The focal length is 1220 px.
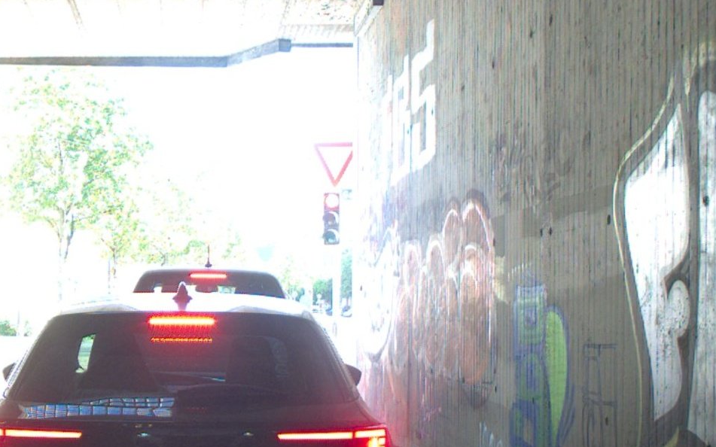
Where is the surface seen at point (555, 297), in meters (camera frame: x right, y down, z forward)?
(1.18, 0.43, 7.47)

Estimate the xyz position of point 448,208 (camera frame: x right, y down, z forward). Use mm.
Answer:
(766, -117, 10564)

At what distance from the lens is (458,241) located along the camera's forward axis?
33.3 feet

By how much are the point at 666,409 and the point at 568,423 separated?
1.47m

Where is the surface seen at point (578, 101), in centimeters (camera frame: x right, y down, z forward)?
(125, -66, 717)

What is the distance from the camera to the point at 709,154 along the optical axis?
17.8 feet

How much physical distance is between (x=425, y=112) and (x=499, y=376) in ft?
11.3

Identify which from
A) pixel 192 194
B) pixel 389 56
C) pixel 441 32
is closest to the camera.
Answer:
pixel 441 32

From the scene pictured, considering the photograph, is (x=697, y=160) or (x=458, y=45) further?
(x=458, y=45)

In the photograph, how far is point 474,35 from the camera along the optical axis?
9692 millimetres

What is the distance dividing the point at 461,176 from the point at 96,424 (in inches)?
241

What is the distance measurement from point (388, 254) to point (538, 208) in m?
5.88

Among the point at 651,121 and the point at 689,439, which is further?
the point at 651,121

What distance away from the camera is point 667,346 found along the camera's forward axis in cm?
583

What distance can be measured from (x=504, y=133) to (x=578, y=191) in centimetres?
165

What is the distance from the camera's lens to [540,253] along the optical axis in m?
7.79

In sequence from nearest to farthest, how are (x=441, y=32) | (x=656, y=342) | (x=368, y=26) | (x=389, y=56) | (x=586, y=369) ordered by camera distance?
(x=656, y=342) → (x=586, y=369) → (x=441, y=32) → (x=389, y=56) → (x=368, y=26)

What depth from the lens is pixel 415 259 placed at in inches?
473

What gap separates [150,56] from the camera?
1750 cm

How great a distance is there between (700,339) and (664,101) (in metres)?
1.17

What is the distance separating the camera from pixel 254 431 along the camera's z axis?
13.8 ft

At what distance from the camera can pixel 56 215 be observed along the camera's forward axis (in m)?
58.7
